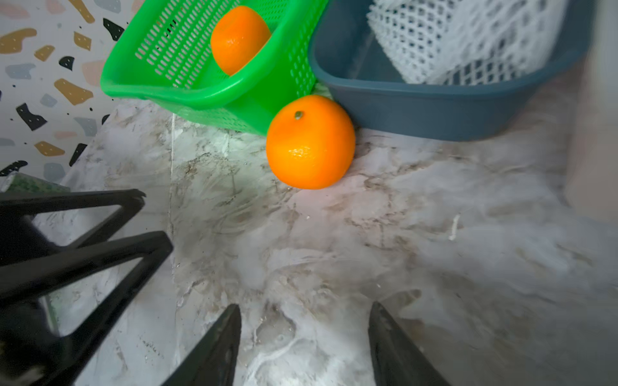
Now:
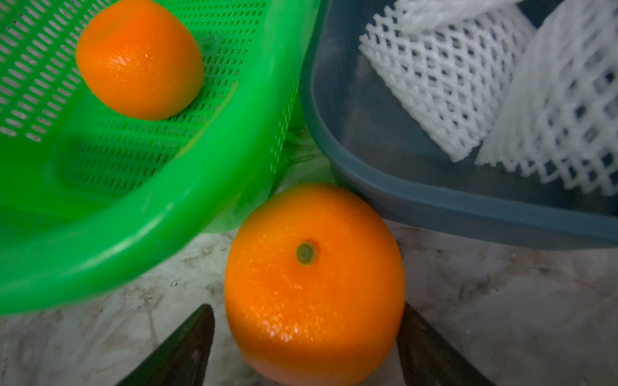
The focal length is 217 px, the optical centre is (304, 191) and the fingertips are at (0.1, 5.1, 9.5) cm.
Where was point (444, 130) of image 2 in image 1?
[408, 70]
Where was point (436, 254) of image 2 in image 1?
[390, 149]
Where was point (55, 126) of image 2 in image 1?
[196, 82]
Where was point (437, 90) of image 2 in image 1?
[404, 44]
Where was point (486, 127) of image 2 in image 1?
[433, 67]
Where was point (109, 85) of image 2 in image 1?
[224, 55]
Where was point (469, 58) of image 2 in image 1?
[428, 21]
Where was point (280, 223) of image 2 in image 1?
[292, 109]
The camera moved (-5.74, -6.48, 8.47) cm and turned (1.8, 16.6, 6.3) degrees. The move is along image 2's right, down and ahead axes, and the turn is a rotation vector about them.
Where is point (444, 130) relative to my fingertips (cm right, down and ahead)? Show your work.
In image 1: (408, 70)
Lens distortion: small
Corrected for the turn = (408, 70) rotated by (-1.8, -16.6, -6.3) degrees = (326, 81)
Shift in x = 326 - 444 = -118 px
Pixels from centre = 326 - 304 = 22 px
Depth = (focal length * move right - pixels from centre * move ahead) / shift = (217 * (-5.74) - 22 * 8.47) / (-118) = (-1245.58 - 186.34) / (-118) = -1431.92 / (-118) = 12.1 cm
Right of the camera: about 7.8 cm
Down from the camera: about -3.2 cm
Offset = (right, down, depth) - fingertips = (7.8, -3.2, 12.1) - (0.1, 5.1, 9.5) = (7.7, -8.3, 2.6) cm
Would closing now pinch that exact spot? no
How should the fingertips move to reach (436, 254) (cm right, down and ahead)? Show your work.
In image 1: (390, 149)
Lens distortion: small
Corrected for the turn = (390, 149) rotated by (-1.8, -16.6, -6.3) degrees = (319, 153)
Shift in x = 319 - 436 = -117 px
Pixels from centre = 319 - 304 = 15 px
Depth = (focal length * move right - pixels from centre * move ahead) / shift = (217 * (-5.74) - 15 * 8.47) / (-117) = (-1245.58 - 127.05) / (-117) = -1372.63 / (-117) = 11.7 cm
Right of the camera: about 7.1 cm
Down from the camera: about 3.2 cm
Offset = (right, down, depth) - fingertips = (7.1, 3.2, 11.7) - (0.1, 5.1, 9.5) = (7.0, -1.9, 2.2) cm
Would closing now pinch that exact spot? no
